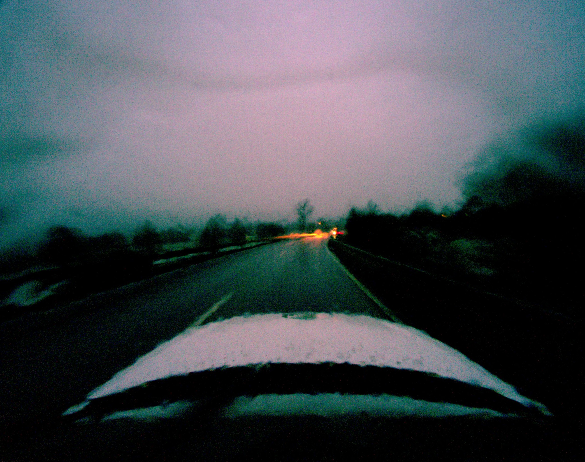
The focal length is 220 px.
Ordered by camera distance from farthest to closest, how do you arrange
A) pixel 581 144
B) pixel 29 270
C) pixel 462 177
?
pixel 462 177 → pixel 581 144 → pixel 29 270

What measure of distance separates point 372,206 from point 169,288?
131ft

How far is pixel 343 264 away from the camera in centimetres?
955

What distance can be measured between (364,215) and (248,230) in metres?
15.9

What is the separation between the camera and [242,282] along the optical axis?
642 centimetres

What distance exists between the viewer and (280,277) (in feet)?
23.3

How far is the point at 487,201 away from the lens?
342 inches

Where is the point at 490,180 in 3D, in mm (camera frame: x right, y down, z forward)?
(6249, -1553, 7035)

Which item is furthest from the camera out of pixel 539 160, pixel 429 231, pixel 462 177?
pixel 429 231

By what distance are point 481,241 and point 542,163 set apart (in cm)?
272

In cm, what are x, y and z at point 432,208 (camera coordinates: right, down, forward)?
(1391, -213, 2241)

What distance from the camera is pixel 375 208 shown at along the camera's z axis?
40339mm

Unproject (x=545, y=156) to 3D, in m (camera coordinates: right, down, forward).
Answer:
(7.73, -2.24, 6.80)

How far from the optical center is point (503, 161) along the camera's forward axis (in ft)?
24.2

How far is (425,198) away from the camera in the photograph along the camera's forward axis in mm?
21208

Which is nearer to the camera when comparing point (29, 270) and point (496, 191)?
point (29, 270)

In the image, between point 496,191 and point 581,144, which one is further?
point 496,191

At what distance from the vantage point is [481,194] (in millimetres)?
7792

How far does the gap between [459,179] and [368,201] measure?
33.1m

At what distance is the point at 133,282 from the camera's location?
6569mm

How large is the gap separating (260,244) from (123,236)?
77.1 ft

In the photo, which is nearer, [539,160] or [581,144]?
[581,144]

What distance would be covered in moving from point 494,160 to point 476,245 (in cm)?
296
